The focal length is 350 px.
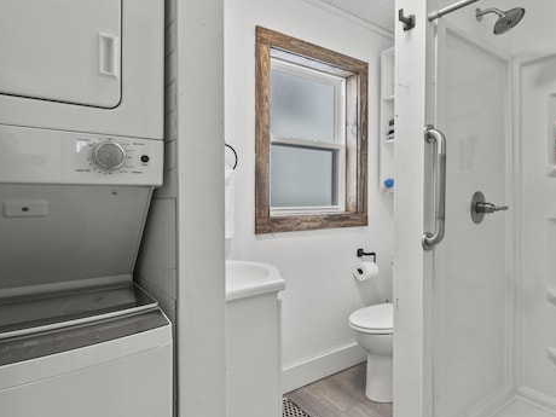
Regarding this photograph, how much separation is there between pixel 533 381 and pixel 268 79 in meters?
2.24

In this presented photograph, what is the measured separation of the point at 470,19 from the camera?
150cm

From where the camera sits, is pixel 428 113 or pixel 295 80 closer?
pixel 428 113

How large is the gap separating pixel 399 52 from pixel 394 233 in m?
0.78

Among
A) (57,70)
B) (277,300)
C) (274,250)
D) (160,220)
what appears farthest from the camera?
(274,250)

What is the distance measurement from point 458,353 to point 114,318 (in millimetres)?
1479

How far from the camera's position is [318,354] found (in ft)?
7.19

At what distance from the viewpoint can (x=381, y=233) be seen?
2.52m

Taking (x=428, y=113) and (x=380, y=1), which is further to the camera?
(x=380, y=1)

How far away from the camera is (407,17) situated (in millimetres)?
1353

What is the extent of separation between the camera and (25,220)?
827mm

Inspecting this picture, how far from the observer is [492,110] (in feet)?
5.66

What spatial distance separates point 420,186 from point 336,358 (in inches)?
54.2

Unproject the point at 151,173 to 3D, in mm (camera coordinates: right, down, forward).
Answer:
(-298, -84, 853)

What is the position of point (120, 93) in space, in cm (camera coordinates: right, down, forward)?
(-36, -26, 81)

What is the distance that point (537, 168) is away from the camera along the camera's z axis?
1.80 m

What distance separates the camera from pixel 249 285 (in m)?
1.13

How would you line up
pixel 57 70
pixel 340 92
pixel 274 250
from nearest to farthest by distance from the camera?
pixel 57 70 → pixel 274 250 → pixel 340 92

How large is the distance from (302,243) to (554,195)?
140cm

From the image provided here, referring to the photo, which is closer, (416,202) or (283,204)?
(416,202)

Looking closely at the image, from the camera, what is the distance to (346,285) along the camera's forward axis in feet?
7.64

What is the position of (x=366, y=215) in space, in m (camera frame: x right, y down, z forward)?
(0.63, 0.05, 2.43)

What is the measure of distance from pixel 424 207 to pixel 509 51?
46.7 inches
